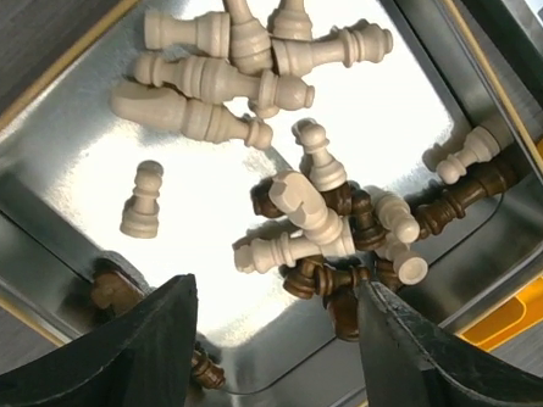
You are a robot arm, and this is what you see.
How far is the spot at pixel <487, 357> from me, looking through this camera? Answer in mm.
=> approximately 87 millimetres
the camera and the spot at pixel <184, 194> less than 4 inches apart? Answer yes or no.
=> no
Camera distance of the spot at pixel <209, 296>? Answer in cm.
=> approximately 25.6 centimetres
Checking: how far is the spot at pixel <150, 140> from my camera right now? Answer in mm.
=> approximately 223 millimetres
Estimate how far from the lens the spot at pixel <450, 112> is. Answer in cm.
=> approximately 24.0 centimetres
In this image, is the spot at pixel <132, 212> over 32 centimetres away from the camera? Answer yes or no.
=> no
